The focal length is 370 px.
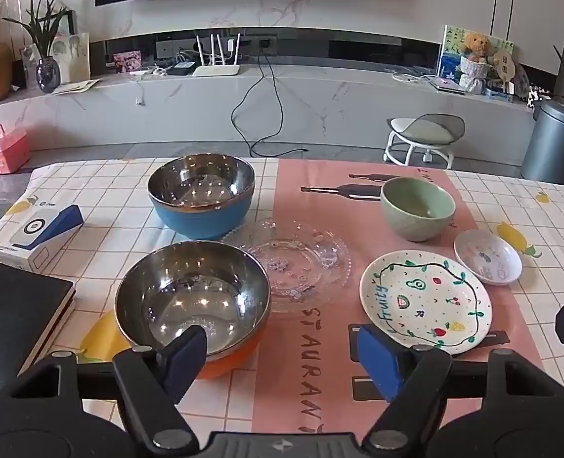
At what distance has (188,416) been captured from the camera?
0.264 meters

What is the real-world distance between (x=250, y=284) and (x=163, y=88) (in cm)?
141.2

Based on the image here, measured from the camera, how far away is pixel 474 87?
1465 millimetres

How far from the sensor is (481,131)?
1487 mm

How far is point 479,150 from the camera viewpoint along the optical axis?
154.0cm

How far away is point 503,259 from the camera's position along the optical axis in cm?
41.6

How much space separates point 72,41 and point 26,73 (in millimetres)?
374

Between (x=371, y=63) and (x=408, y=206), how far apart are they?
4.610ft

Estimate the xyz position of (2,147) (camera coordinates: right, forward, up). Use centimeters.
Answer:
(-132.9, 135.6, 40.5)

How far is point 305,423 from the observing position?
0.865ft

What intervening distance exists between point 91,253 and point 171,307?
18.3 centimetres

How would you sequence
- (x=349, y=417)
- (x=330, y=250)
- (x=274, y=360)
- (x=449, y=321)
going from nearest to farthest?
(x=349, y=417)
(x=274, y=360)
(x=449, y=321)
(x=330, y=250)

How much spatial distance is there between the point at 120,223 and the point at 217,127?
118.9 centimetres

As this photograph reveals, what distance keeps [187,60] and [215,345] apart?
162.3 cm

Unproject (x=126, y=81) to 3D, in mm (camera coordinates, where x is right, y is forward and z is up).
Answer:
(-700, 1476, 676)

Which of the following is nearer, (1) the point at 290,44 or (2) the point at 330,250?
(2) the point at 330,250

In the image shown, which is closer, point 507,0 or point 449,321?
point 449,321

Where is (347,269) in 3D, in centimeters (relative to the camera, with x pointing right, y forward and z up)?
(7.3, 40.3, -4.5)

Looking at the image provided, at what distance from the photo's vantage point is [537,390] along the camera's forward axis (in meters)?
0.069

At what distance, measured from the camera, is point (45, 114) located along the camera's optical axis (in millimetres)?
1506

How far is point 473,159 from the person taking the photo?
1.568m

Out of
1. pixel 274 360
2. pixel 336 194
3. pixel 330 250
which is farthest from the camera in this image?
pixel 336 194

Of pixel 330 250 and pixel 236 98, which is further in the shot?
pixel 236 98
